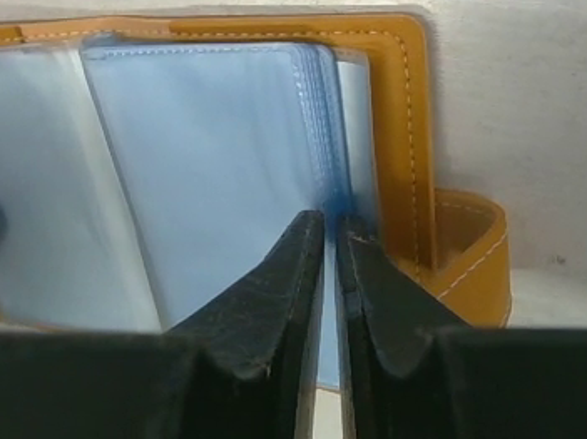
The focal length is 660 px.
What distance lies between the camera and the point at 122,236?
0.19 m

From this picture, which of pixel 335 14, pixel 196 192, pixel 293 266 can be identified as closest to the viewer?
pixel 293 266

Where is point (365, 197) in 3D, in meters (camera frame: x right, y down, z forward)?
(0.016, -0.005, 0.147)

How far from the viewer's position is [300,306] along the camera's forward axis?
10.0cm

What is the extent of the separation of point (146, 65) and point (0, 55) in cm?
4.2

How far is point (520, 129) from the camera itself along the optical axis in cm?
13.0

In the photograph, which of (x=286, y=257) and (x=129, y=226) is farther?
(x=129, y=226)

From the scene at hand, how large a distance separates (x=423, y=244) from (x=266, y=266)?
2.04 inches

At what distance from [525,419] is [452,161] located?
0.11 m

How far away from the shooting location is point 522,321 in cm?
15.6

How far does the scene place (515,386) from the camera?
0.106 ft

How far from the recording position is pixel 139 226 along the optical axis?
0.616 ft

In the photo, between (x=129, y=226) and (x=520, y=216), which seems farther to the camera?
(x=129, y=226)

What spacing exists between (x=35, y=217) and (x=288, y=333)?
0.435 feet

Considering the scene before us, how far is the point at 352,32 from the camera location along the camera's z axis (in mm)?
130

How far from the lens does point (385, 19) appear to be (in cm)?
12.7

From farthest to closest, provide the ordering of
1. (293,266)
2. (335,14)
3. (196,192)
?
(196,192), (335,14), (293,266)

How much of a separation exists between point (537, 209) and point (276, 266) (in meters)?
0.06

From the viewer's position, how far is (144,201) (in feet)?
0.60

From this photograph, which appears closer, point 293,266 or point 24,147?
point 293,266

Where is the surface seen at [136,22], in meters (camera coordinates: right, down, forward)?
(-0.037, -0.047, 0.155)

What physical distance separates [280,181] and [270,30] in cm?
3.5

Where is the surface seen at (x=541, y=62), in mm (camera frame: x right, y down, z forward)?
(48, -30, 121)
